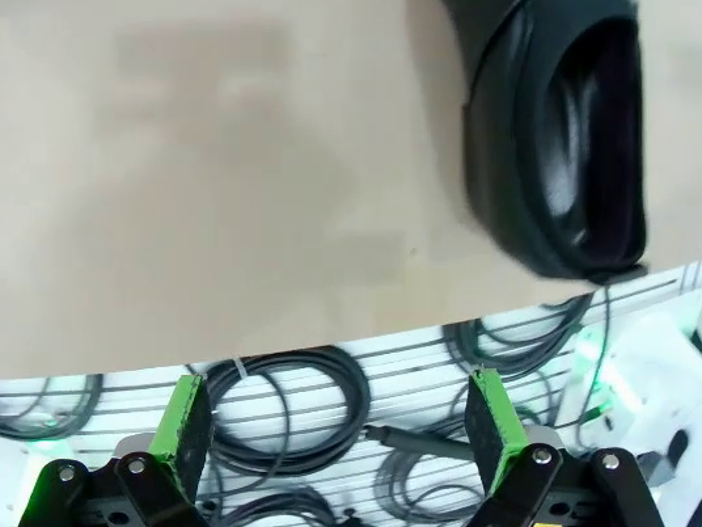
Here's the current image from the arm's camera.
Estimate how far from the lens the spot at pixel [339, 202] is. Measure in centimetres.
23.7 centimetres
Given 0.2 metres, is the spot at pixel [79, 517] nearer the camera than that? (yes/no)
yes
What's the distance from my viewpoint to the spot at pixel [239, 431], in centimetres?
47.1 centimetres
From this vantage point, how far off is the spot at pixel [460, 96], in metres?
0.225 metres
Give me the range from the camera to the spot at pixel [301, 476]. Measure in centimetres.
49.8 centimetres
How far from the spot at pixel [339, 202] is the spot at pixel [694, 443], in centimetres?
45.4 centimetres
